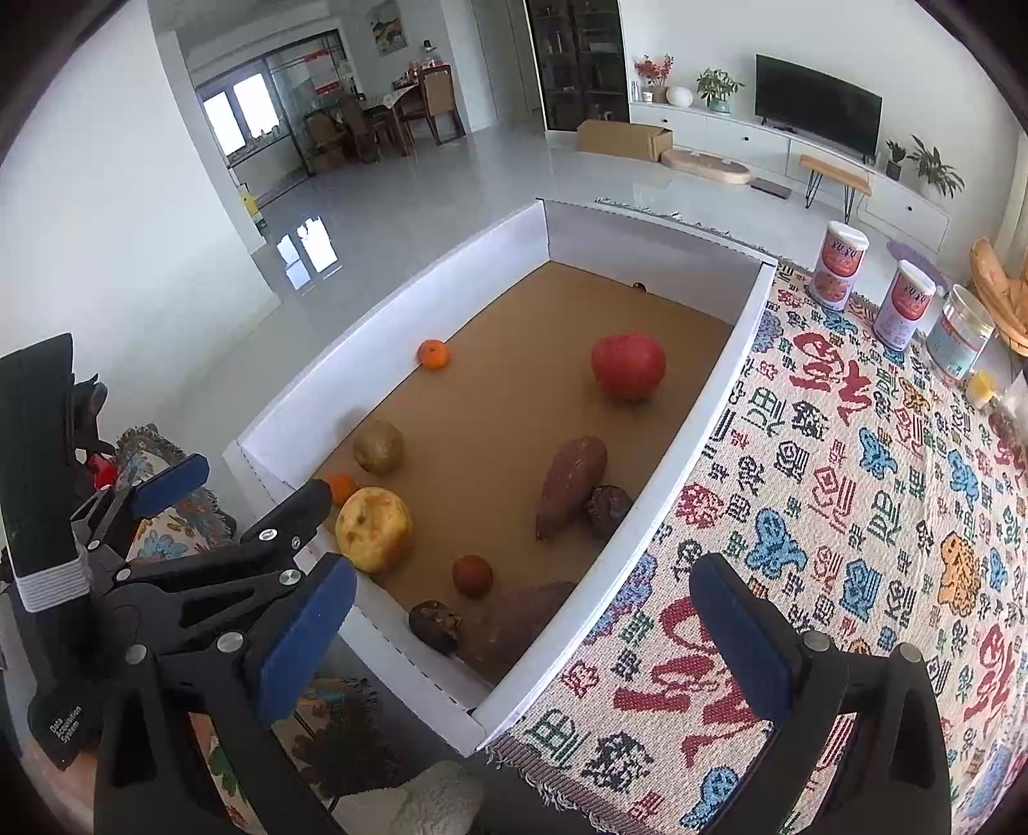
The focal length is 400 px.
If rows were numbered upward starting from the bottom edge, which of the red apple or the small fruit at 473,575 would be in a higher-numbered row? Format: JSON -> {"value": "the red apple"}
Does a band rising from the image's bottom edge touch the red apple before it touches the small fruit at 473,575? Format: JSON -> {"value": "no"}
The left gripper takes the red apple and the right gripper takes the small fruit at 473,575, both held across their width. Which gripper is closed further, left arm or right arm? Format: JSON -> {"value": "right arm"}
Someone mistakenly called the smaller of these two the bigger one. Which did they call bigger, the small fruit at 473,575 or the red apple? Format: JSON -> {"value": "the small fruit"}
